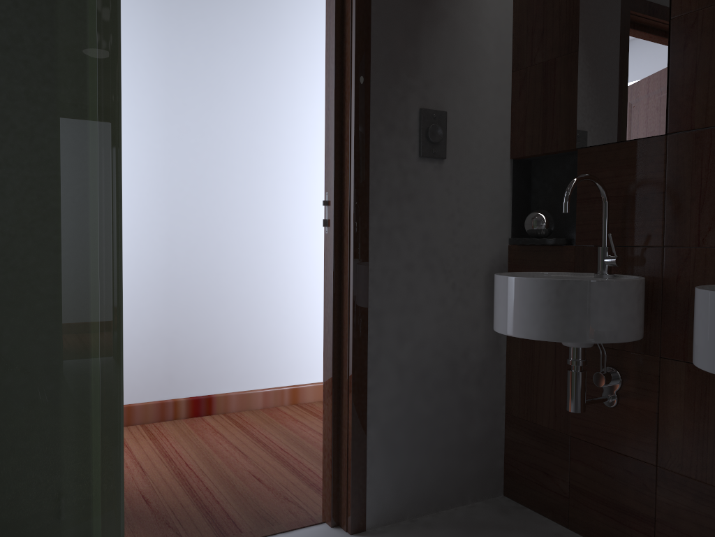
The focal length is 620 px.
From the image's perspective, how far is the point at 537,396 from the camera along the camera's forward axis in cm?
220

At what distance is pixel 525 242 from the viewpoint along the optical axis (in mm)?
2098

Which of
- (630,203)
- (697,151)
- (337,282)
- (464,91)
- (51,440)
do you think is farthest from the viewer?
(464,91)

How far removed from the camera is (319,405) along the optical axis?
3.62m

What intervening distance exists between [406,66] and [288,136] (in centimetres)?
160

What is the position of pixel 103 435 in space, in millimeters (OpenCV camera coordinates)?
(-384, 253, 937)

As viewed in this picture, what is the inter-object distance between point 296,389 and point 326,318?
64.7 inches

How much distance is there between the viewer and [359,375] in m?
2.02

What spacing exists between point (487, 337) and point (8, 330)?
1.72m

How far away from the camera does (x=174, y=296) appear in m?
3.28

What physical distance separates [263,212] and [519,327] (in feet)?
6.93

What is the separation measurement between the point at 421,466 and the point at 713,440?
3.01 feet

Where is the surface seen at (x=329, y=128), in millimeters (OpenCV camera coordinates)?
(-91, -464, 2050)

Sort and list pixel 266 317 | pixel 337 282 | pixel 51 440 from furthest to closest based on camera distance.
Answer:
pixel 266 317, pixel 337 282, pixel 51 440

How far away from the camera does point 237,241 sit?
11.3ft

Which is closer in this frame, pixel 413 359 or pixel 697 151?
pixel 697 151

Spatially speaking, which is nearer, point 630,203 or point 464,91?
point 630,203

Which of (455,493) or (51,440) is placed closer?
(51,440)

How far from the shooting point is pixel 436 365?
7.13 ft

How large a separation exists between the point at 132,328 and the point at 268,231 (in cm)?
90

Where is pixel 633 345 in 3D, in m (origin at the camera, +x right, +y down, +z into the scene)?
(0.83, 0.23, 1.86)

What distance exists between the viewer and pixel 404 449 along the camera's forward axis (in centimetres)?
212

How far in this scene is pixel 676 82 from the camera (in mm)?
1726
